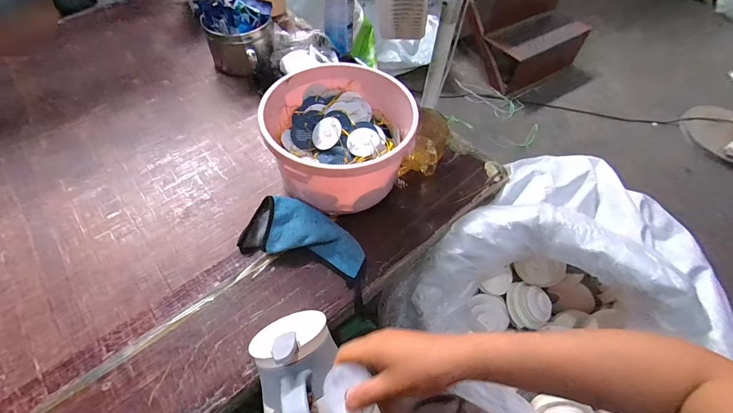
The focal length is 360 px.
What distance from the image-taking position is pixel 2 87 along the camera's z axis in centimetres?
71.4

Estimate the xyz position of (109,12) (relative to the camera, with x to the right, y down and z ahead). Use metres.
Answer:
(-0.627, -0.475, 0.873)

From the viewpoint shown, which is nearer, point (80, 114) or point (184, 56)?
point (80, 114)

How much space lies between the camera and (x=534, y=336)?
32.2 centimetres

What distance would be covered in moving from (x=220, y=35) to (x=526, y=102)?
1820 millimetres

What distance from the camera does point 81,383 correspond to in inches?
16.54

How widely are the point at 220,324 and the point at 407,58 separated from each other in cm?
172.1

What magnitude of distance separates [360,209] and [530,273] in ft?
1.099

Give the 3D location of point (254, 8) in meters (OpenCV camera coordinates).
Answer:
(-0.228, -0.404, 0.729)

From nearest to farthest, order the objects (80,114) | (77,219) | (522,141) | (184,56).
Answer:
1. (77,219)
2. (80,114)
3. (184,56)
4. (522,141)

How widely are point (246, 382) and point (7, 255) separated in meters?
0.400

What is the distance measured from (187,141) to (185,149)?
0.021 metres

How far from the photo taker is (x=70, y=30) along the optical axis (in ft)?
2.706

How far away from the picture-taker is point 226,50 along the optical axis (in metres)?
0.726

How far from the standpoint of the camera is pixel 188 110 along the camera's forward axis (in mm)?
696

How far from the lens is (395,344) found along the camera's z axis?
12.93 inches

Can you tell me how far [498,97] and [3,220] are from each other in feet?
6.989

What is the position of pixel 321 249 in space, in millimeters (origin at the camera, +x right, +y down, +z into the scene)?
(-66, 63, 520)

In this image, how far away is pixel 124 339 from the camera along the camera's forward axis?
1.474ft

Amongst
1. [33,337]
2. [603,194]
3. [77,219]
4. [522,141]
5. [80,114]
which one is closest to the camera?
[33,337]

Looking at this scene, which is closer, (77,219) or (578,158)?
(77,219)

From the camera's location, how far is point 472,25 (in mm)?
2137

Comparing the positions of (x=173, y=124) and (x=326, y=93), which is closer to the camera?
(x=326, y=93)
